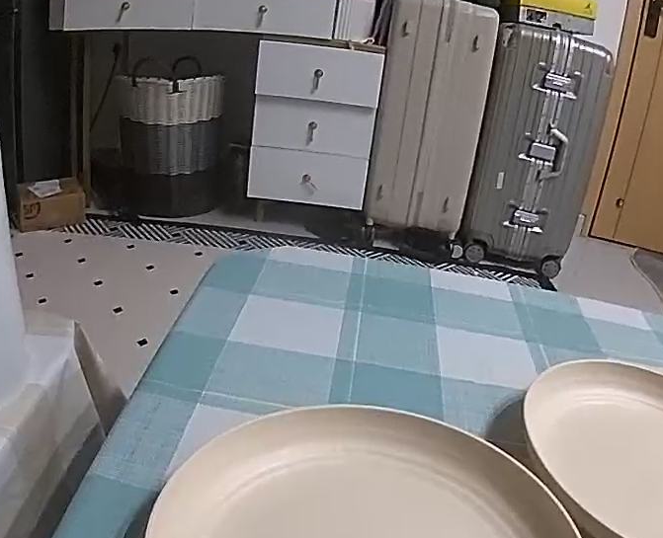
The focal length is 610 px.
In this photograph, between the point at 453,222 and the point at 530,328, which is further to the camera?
the point at 453,222

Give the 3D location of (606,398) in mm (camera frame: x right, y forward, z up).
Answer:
(242, 485, -106)

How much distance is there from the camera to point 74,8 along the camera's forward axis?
6.488 ft

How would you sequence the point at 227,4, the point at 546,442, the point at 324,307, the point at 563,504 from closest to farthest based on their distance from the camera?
the point at 563,504 → the point at 546,442 → the point at 324,307 → the point at 227,4

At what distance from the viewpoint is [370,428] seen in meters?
0.391

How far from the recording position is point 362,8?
1.999m

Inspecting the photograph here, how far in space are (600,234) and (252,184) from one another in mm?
1773

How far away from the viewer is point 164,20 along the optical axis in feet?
6.565

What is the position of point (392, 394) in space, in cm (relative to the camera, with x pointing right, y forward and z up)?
(4.9, 47.2, -9.9)

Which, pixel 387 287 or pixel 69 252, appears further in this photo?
pixel 69 252

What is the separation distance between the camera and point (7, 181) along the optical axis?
6.966ft

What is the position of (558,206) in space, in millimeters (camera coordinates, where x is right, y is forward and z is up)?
(860, 2196, 258)

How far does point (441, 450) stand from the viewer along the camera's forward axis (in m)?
0.383

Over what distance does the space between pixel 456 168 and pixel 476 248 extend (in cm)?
33.0

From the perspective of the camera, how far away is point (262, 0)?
6.451 feet

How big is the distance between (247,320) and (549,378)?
27.1 cm

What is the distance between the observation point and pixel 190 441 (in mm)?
390

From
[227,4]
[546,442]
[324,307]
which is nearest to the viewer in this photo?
[546,442]

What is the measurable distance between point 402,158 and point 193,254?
0.821 meters

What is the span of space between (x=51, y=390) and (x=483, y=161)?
1867 mm

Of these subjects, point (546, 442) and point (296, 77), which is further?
point (296, 77)

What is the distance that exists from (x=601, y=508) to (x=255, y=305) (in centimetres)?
35.9

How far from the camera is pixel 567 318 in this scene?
0.648m
